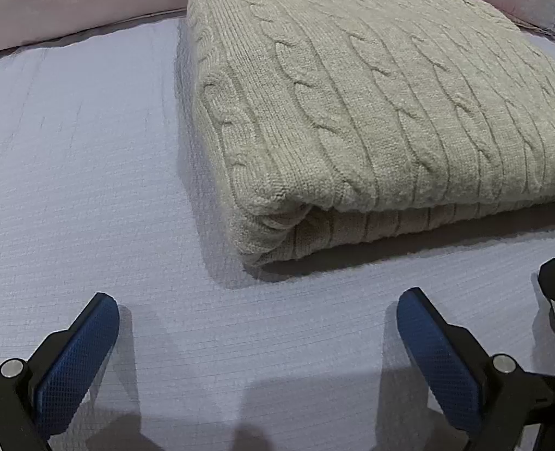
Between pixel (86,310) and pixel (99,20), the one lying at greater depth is pixel (99,20).
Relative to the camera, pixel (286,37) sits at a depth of 4.4 in.
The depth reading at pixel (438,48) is 4.9 in.
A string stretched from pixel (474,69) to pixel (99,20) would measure 11.2 in.
